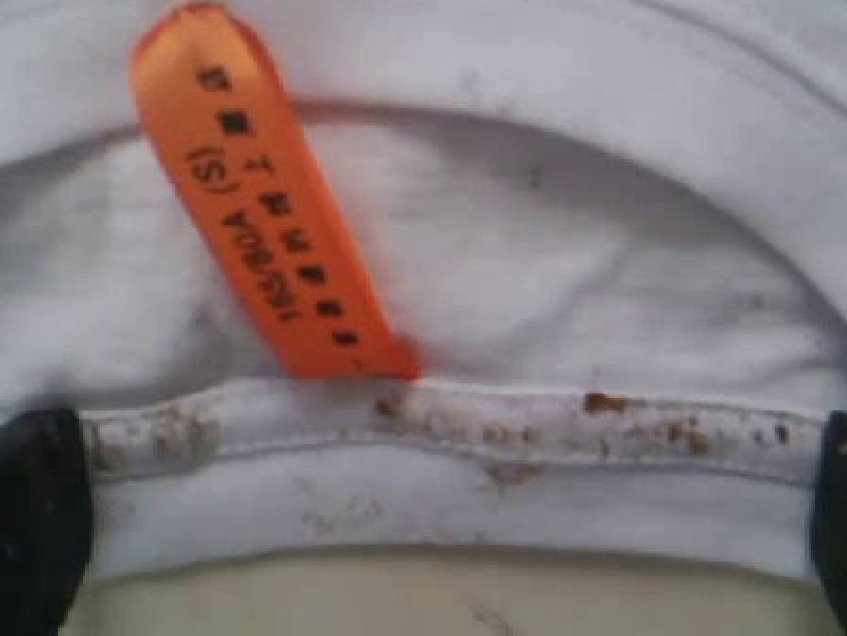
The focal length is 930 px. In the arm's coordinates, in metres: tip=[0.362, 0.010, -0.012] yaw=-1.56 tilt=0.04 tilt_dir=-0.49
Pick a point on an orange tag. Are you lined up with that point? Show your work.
Orange tag: at (270, 210)
Going straight down, the gripper lands at: (461, 479)
Error right in the image ~ -0.021 m
Error up in the image ~ 0.040 m
Image right, in the arm's axes = (cos(yaw), sin(yaw)) = (cos(-1.56), sin(-1.56)) = (0.011, -1.000)
Image up, in the arm's axes = (-sin(yaw), cos(yaw)) = (1.000, 0.011)
Move = error right * image right + error up * image up = -0.021 * (0.011, -1.000) + 0.040 * (1.000, 0.011) = (0.040, 0.021) m
Target = tip + move = (0.362, 0.010) + (0.040, 0.021) = (0.402, 0.031) m
Length of the move = sqrt(0.040**2 + 0.021**2) = 0.045 m
Lined up (within 0.02 m)? 0.045 >= 0.02, so no
